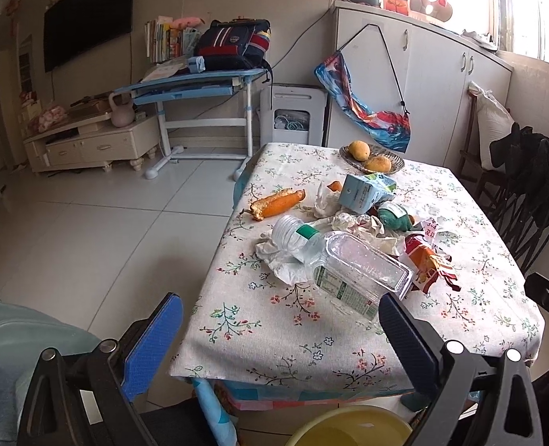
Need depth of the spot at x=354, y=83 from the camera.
107.1 cm
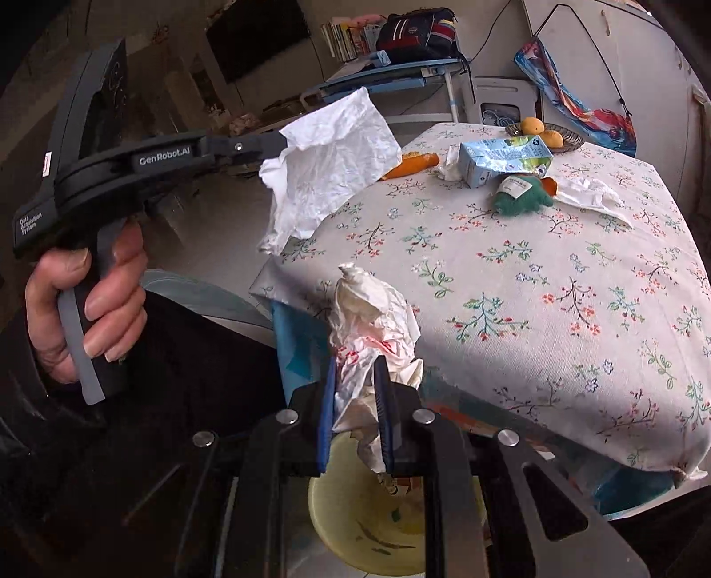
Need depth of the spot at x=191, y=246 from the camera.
172.1 cm
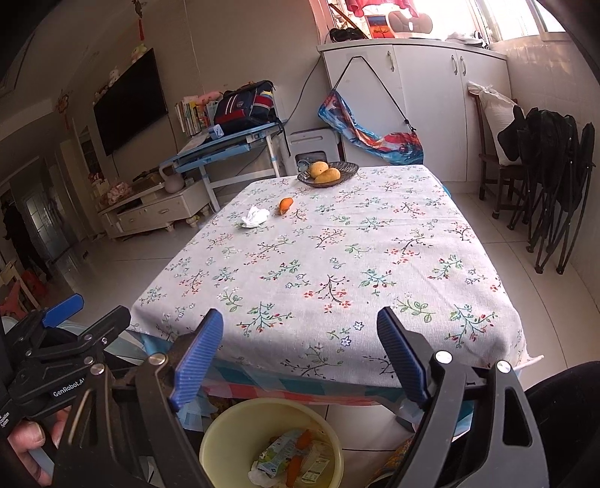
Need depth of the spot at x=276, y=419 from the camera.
33.8 cm
